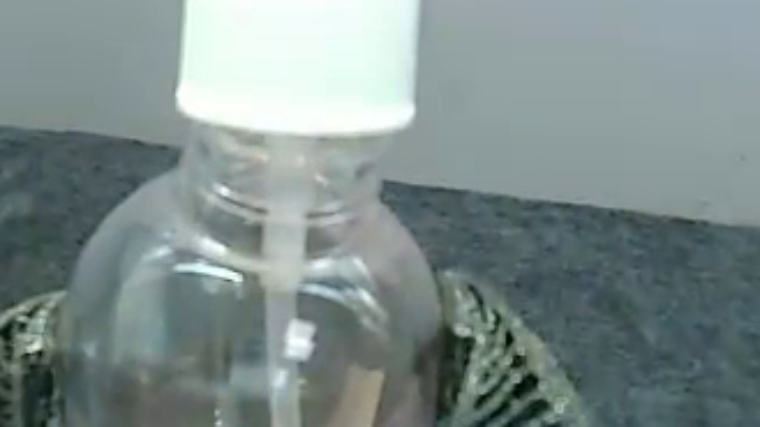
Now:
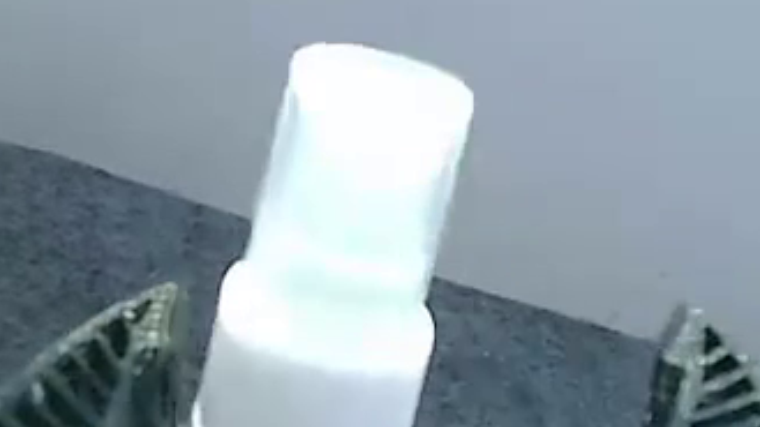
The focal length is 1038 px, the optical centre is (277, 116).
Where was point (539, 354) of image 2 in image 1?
[622, 257]
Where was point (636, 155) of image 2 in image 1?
[692, 29]
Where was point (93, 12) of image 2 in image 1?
out of view
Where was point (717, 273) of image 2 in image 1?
out of view
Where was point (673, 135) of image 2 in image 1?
out of view
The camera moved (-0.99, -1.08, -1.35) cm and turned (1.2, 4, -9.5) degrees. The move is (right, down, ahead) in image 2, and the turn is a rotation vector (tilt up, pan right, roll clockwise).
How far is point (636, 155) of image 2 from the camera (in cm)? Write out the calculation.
Match in image 1: (692, 29)
Lens distortion: small
Without the rotation = (692, 29) rotated by (-1.2, -4, 9.5) degrees = (617, 115)
Parallax in y = 115 - 155 = -40 px
Pixels from centre = 115 - 116 = -1 px
Depth = (focal length × move down - pixels from centre × move ahead) / parallax = (1038 × (-1.08) - (-1) × (-1.35)) / (-40) = (-1121.04 - 1.35) / (-40) = -1122.39 / (-40) = 28.1 cm
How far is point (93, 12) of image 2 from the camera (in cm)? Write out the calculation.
Match in image 1: out of view, so can't triangulate
Depth ≈ 28.1 cm
